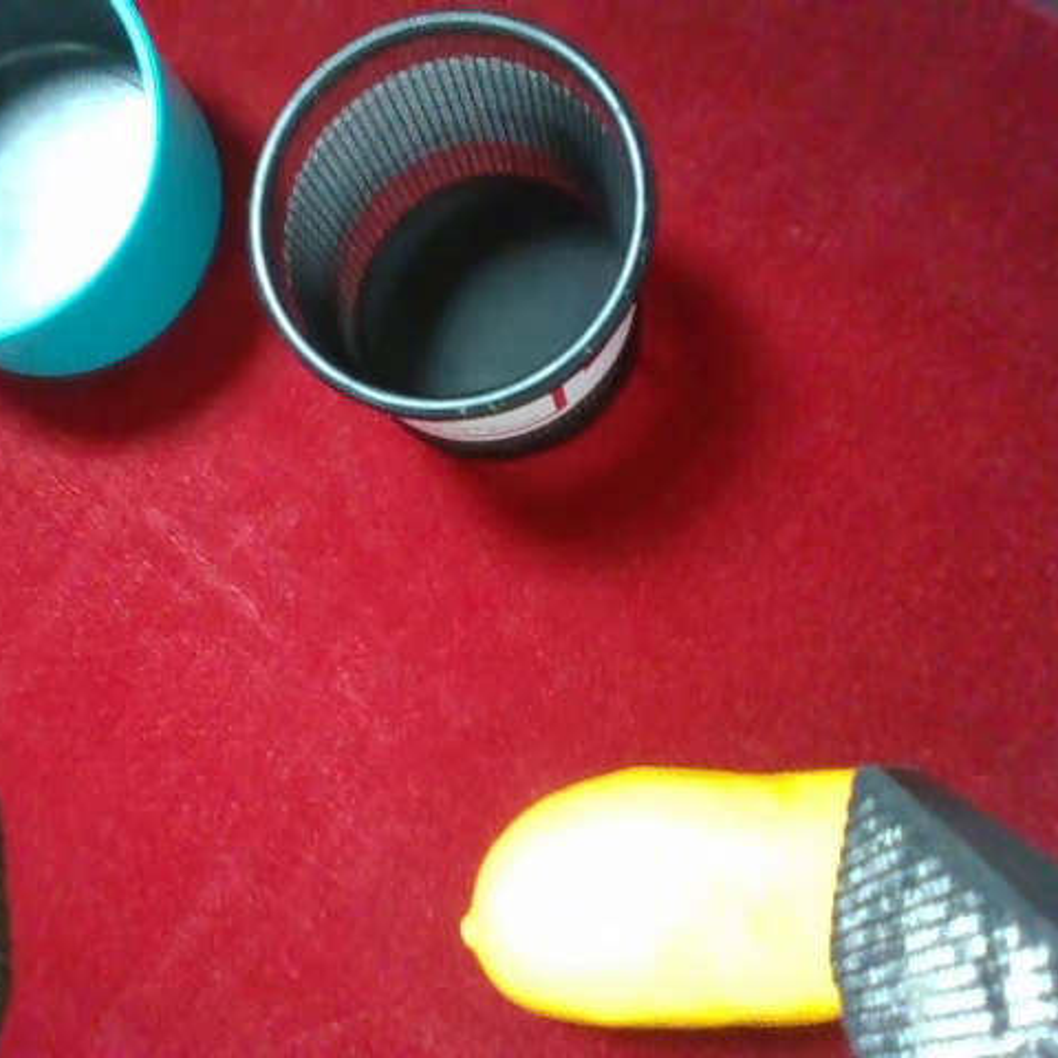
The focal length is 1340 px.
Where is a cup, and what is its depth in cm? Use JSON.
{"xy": [455, 228], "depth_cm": 37.6}
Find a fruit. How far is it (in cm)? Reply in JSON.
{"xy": [660, 893], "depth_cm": 30.9}
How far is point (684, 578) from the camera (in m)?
0.364
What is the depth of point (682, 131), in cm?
37.1
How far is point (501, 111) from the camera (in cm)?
32.1
